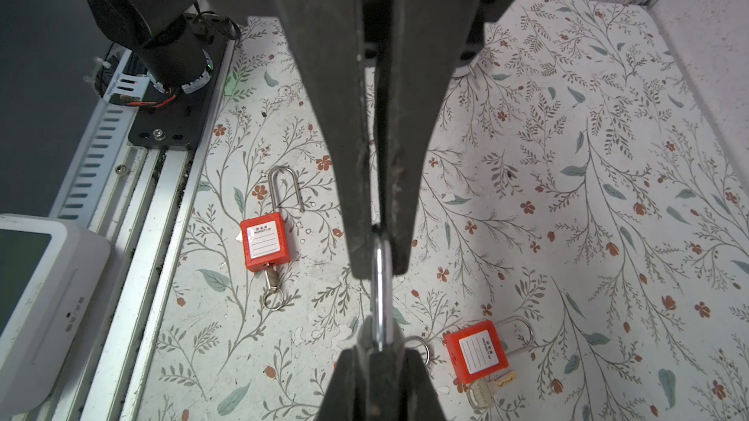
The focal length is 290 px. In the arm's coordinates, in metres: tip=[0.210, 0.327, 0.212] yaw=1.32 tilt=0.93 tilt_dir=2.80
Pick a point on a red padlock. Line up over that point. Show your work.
Red padlock: pixel (264, 232)
Spot straight below the gripper: (352, 356)
Offset right in the image ≈ -0.091 m
Offset up in the image ≈ 0.103 m
Image right, in the arm's axes = (cos(yaw), sin(yaw)) = (cos(1.32), sin(1.32)) = (0.248, 0.969)
Image up, in the arm's axes = (-sin(yaw), cos(yaw)) = (-0.969, 0.248)
Move = offset right × image right + offset up × image up = -0.091 × (0.248, 0.969) + 0.103 × (-0.969, 0.248) = (-0.122, -0.063) m
New position = tip + move = (0.210, 0.327) + (-0.122, -0.063) = (0.088, 0.264) m
Distance to move = √((-0.122)² + (-0.063)²) = 0.137 m
Lined up already (within 0.02 m)? 0.137 ≥ 0.02, so no
